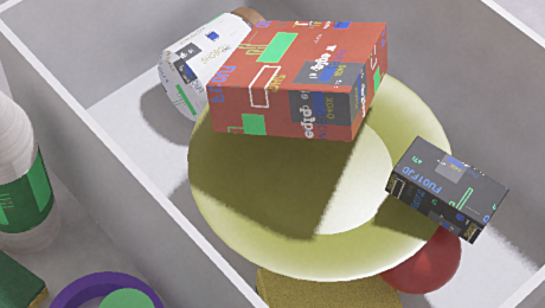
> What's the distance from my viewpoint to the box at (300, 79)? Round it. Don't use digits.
Fifty-six centimetres
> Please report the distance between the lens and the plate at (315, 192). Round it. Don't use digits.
Sixty-two centimetres
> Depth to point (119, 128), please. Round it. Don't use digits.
Seventy-five centimetres
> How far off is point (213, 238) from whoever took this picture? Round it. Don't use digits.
Seventy centimetres
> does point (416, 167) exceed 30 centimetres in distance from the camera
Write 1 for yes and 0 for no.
1
